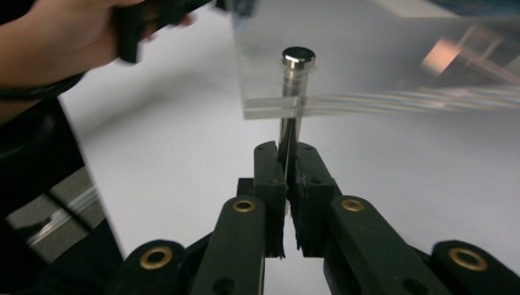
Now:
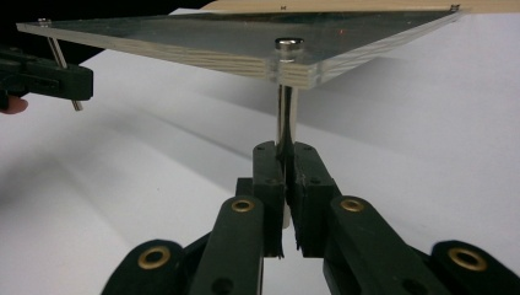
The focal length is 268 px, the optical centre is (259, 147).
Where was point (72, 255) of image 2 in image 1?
[231, 152]
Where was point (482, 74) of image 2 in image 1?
out of view
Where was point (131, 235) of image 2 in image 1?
hidden
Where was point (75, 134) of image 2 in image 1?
[200, 68]
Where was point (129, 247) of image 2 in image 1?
hidden
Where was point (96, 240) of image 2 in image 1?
[250, 142]
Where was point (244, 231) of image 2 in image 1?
on the gripper
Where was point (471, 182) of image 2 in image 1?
out of view
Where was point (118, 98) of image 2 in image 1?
[234, 40]
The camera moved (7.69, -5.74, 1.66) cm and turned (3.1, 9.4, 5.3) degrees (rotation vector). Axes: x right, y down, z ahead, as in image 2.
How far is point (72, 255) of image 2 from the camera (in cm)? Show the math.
Match in image 1: (231, 152)
Lens distortion: small
Without the rotation = (231, 152) rotated by (-3.1, -9.4, -5.3) degrees = (187, 172)
Parallax in x = 187 - 72 = 115 px
Pixels from centre = 187 - 259 = -72 px
Depth = (focal length · move right - pixels from centre · move ahead) / parallax = (268 · 7.69 - (-72) · 1.66) / 115 = (2060.92 - (-119.52)) / 115 = 2180.44 / 115 = 19.0 cm
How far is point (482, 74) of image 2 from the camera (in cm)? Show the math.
Match in image 1: out of view, so can't triangulate
Depth ≈ 21.2 cm
